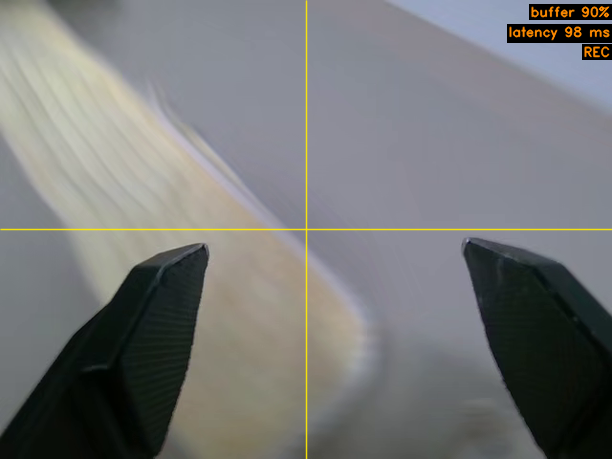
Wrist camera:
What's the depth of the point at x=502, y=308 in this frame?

0.084 m

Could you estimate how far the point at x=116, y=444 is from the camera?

0.061 m

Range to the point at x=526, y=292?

0.075 m

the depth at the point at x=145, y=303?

0.066 m

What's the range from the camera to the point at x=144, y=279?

0.072 m

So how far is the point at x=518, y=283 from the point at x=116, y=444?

0.081 m

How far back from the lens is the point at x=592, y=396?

0.061 m

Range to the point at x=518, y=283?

0.078 m

